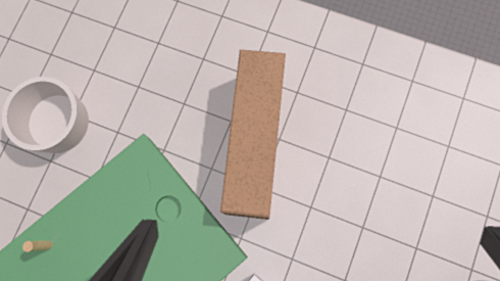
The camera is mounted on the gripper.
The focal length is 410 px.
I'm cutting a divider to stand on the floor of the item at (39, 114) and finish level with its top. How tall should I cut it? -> 1.5 centimeters
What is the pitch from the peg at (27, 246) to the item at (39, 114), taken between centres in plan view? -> 5.9 centimeters
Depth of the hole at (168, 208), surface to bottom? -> 0.4 centimeters
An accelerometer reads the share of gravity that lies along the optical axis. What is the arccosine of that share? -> 13 degrees
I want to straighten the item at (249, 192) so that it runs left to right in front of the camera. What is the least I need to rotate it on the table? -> 84 degrees
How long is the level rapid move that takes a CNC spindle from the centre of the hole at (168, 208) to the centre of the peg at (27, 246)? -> 5.5 centimeters
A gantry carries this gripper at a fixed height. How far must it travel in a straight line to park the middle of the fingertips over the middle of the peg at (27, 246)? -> 10.8 centimeters
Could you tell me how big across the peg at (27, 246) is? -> 0.4 centimeters
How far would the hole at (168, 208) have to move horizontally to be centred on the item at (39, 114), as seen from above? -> 7.3 centimeters
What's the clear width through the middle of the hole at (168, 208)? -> 1.1 centimeters
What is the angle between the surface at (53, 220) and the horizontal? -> 0 degrees
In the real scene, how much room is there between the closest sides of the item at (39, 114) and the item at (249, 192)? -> 7.1 centimeters
